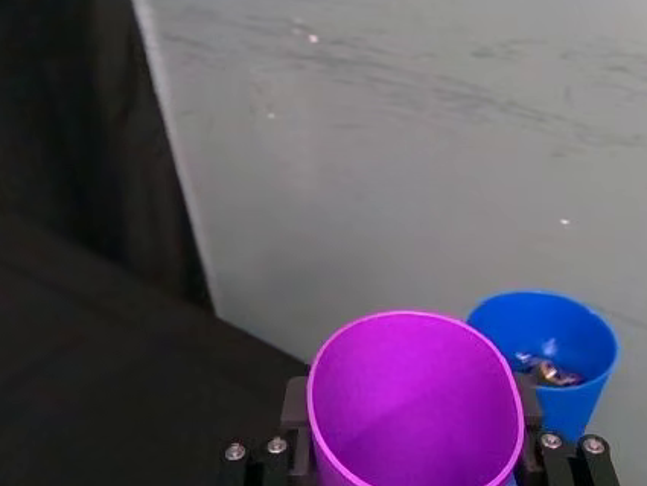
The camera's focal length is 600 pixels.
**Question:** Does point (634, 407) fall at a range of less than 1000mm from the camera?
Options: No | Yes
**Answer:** Yes

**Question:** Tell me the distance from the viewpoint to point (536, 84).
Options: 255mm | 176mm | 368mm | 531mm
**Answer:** 531mm

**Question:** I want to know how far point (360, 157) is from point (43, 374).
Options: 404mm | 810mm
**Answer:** 404mm

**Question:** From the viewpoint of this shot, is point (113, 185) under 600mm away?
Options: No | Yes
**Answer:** No

